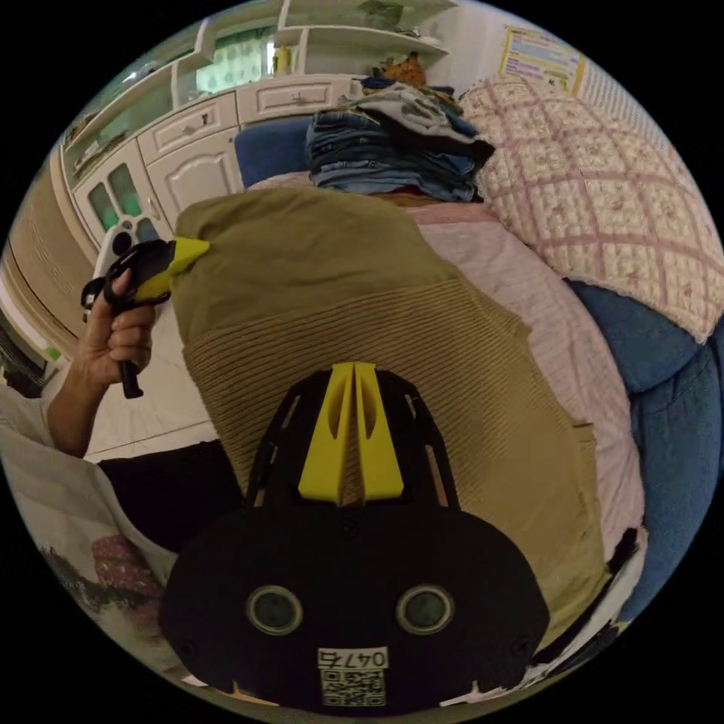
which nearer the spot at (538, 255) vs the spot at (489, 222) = the spot at (538, 255)
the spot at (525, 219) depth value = 0.549 m
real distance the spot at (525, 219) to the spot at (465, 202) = 0.263 m
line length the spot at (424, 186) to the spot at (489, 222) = 0.303 m
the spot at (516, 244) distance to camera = 0.622 m
